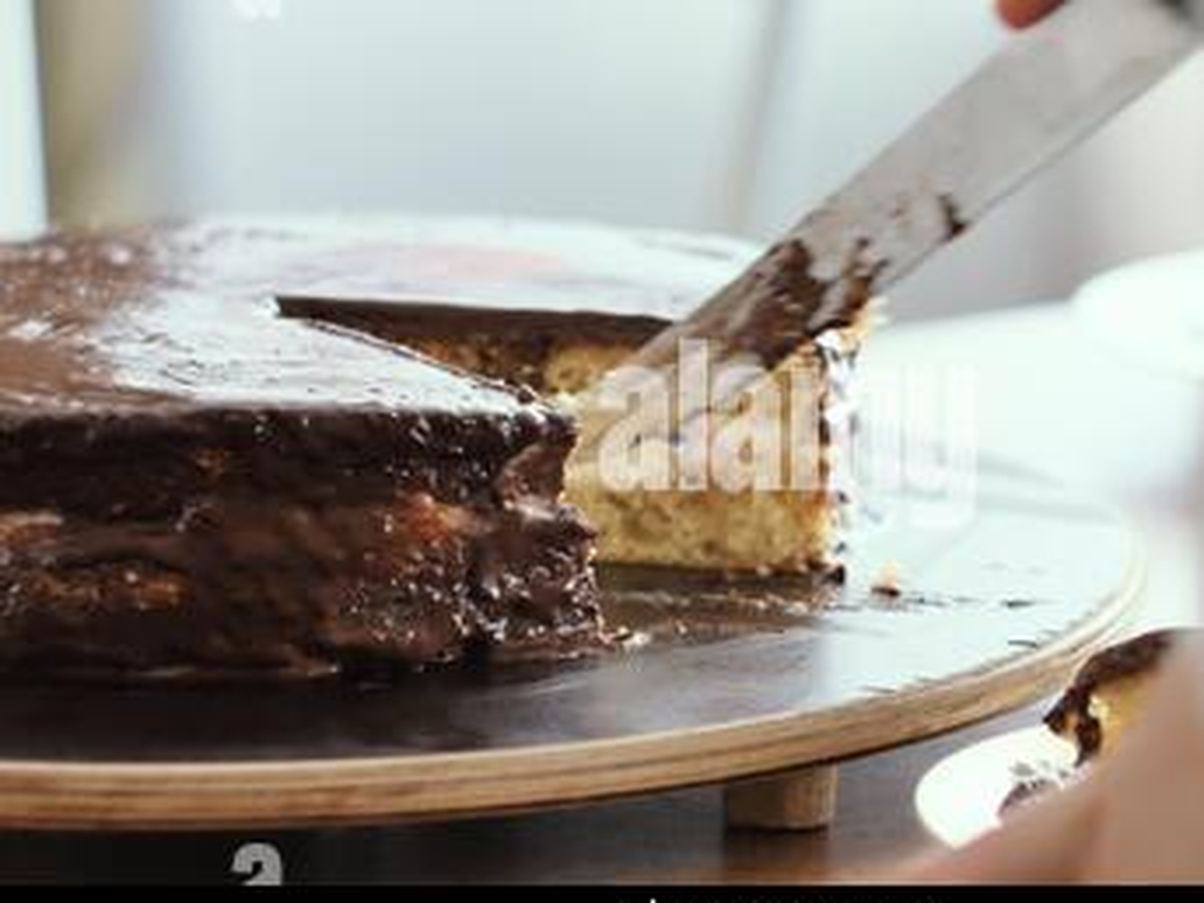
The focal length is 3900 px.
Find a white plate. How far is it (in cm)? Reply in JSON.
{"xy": [988, 782], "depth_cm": 89.4}
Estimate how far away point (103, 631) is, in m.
0.903
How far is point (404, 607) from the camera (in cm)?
92.2
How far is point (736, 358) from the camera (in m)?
1.008
